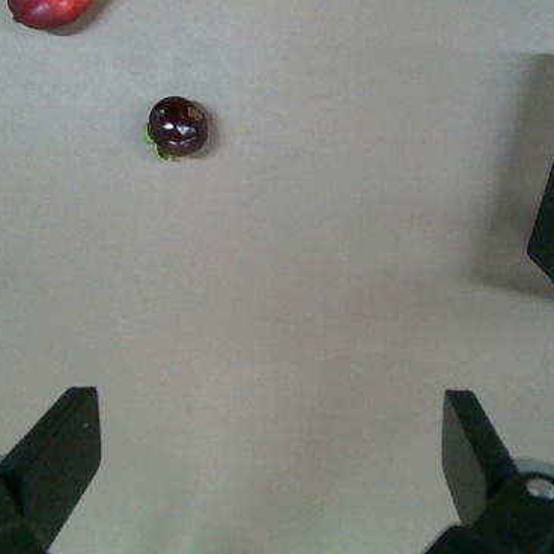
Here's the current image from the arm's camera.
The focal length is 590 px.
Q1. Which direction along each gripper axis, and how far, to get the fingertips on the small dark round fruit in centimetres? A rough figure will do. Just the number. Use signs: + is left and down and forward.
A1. [12, -9, 42]

